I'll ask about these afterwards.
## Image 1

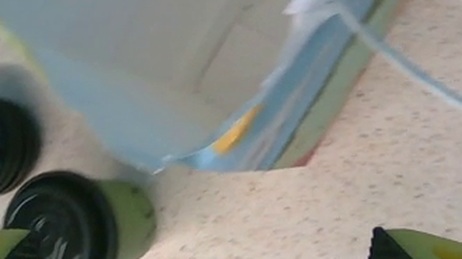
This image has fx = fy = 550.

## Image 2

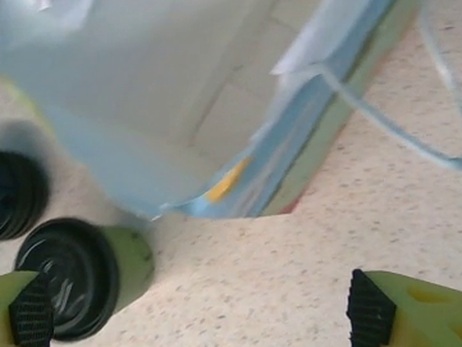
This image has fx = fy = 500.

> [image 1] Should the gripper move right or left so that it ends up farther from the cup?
Right.
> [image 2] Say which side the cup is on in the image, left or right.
Left.
